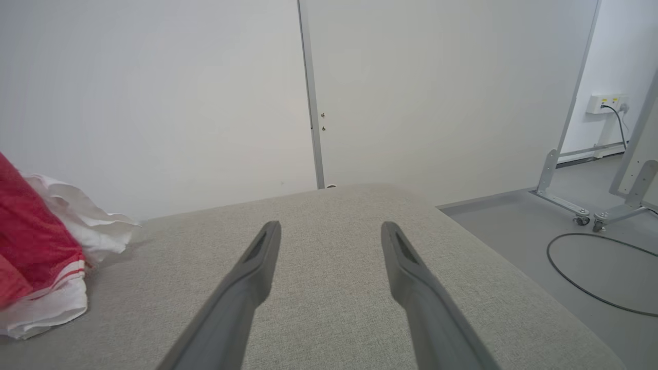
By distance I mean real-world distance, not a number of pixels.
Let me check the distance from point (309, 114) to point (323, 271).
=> 473 millimetres
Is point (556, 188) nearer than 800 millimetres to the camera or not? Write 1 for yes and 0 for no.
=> 0
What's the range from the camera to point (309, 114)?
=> 651 millimetres
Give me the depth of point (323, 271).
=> 296 millimetres
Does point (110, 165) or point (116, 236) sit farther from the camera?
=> point (110, 165)
